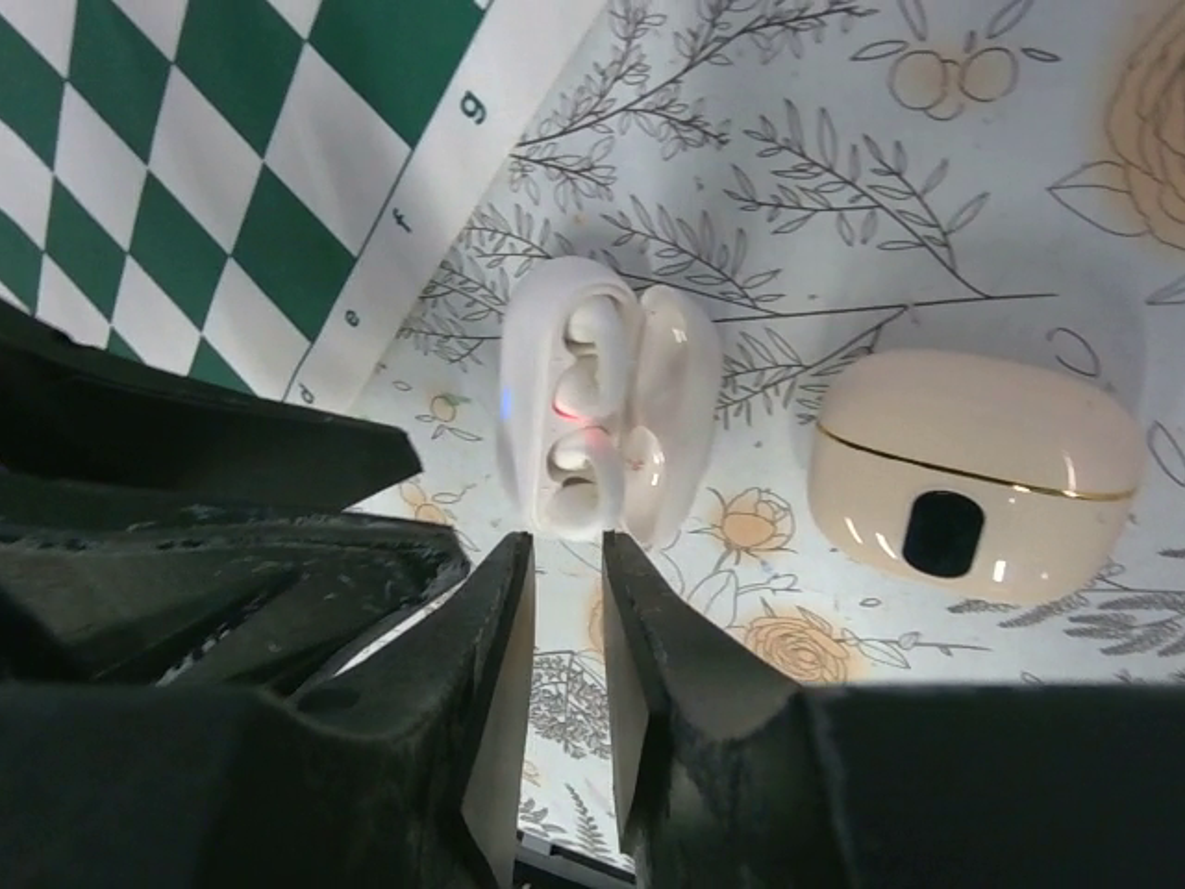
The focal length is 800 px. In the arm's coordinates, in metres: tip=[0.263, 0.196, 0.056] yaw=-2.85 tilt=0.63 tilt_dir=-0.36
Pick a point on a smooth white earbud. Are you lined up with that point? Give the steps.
Smooth white earbud: at (593, 384)
Where the gripper would land, going straight down: (640, 476)
Gap right in the image: about -0.010 m
Gap up in the image: about 0.021 m
Image right, in the arm's axes = (cos(yaw), sin(yaw)) = (cos(-2.85), sin(-2.85)) = (-0.958, -0.287)
Image up, in the arm's axes = (-sin(yaw), cos(yaw)) = (0.287, -0.958)
Move = gap right * image right + gap up * image up = -0.010 * (-0.958, -0.287) + 0.021 * (0.287, -0.958) = (0.016, -0.017) m
Target = tip + move = (0.263, 0.196) + (0.016, -0.017) = (0.279, 0.179) m
Length of the move = sqrt(0.016^2 + (-0.017)^2) = 0.023 m
Lined up (within 0.02 m)? 0.023 >= 0.02, so no
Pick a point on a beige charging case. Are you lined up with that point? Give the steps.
Beige charging case: at (980, 454)
Where the gripper would land, going straight down: (640, 476)
Gap right in the image: about 0.062 m
Gap up in the image: about 0.023 m
Image right, in the arm's axes = (cos(yaw), sin(yaw)) = (cos(-2.85), sin(-2.85)) = (-0.958, -0.287)
Image up, in the arm's axes = (-sin(yaw), cos(yaw)) = (0.287, -0.958)
Move = gap right * image right + gap up * image up = 0.062 * (-0.958, -0.287) + 0.023 * (0.287, -0.958) = (-0.053, -0.040) m
Target = tip + move = (0.263, 0.196) + (-0.053, -0.040) = (0.210, 0.156) m
Length of the move = sqrt((-0.053)^2 + (-0.040)^2) = 0.066 m
Lined up (within 0.02 m)? 0.066 >= 0.02, so no
